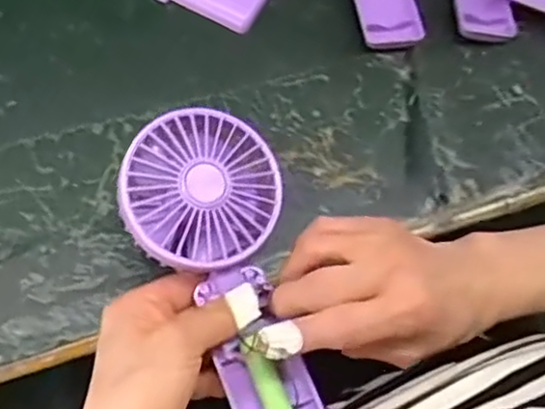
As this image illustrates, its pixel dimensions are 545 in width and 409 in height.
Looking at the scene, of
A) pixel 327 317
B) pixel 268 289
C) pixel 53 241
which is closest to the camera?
pixel 327 317

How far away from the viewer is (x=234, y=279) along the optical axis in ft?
1.23

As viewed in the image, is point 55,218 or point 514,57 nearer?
point 55,218

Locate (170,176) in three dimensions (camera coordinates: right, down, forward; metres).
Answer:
(-0.054, -0.015, 0.360)

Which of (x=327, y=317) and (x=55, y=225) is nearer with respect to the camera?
(x=327, y=317)

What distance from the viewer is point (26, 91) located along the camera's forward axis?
47.8 centimetres

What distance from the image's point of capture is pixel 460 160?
0.50 meters

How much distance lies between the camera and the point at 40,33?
0.49 metres

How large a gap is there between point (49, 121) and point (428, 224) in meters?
0.27

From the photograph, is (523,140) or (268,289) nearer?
(268,289)

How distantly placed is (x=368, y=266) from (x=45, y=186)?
0.23 meters

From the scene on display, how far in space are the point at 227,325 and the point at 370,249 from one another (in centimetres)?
8.4

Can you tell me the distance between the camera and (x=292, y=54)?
1.692 feet

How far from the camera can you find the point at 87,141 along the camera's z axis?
1.542 ft

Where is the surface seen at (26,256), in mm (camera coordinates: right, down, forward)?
(-157, 33, 433)

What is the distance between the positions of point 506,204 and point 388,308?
196 millimetres

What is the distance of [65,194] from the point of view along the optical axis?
0.45m

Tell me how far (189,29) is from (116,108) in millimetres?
88

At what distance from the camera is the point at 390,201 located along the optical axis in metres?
0.48

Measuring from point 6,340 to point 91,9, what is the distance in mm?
247

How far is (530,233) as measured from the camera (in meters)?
0.41

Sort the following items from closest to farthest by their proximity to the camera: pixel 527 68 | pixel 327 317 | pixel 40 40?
pixel 327 317 < pixel 40 40 < pixel 527 68

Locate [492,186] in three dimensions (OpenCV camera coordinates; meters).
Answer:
(0.154, -0.013, 0.494)
